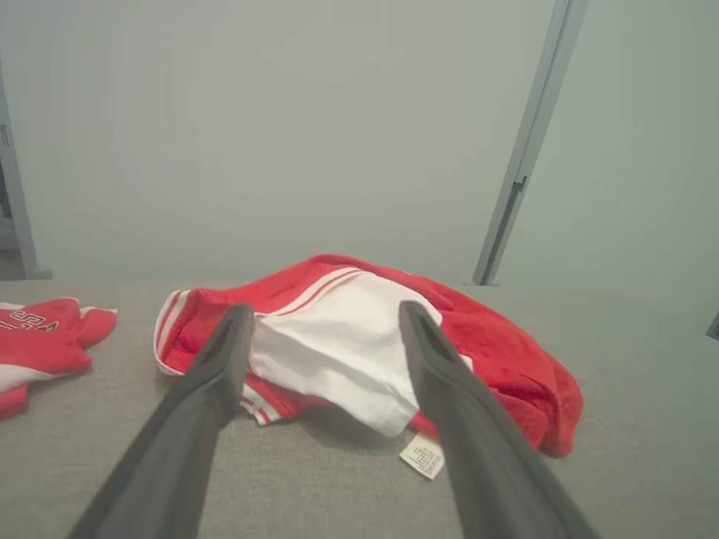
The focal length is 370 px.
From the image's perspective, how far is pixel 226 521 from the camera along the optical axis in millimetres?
188

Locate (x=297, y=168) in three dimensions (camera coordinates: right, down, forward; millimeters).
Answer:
(-120, -198, 722)

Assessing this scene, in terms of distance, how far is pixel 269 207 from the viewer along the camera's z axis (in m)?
0.739

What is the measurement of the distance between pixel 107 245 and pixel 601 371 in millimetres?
815

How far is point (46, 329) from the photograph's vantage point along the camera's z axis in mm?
273

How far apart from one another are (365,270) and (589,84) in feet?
2.551

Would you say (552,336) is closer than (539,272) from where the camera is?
Yes

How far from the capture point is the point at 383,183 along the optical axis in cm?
77.8

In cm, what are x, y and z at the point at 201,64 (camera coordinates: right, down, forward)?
(-26.5, -34.7, 61.2)

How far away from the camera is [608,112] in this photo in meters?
0.839

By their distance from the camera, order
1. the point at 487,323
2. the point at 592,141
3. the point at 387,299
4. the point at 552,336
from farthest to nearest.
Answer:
1. the point at 592,141
2. the point at 552,336
3. the point at 487,323
4. the point at 387,299

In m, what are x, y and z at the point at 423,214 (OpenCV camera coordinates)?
(0.140, -0.120, 0.830)

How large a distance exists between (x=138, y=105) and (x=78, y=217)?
24.2cm

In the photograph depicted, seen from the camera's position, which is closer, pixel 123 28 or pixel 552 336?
pixel 552 336

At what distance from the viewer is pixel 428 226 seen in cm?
84.5

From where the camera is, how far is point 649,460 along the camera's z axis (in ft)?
0.924

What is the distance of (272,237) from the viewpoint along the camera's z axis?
765mm

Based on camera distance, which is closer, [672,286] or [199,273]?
[199,273]

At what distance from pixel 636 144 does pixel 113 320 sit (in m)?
1.093

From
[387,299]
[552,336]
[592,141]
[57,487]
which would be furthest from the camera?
[592,141]

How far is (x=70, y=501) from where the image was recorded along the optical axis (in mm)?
179

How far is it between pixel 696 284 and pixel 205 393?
1509mm

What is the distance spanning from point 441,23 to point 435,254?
0.455 metres
